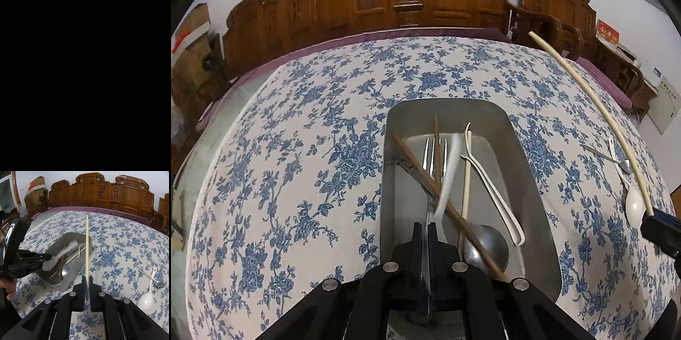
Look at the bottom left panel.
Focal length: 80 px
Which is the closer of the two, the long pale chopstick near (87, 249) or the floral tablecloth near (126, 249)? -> long pale chopstick
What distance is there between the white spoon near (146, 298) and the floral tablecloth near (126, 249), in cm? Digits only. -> 21.1
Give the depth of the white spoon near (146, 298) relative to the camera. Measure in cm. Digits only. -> 14.6
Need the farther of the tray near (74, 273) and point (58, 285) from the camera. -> tray near (74, 273)
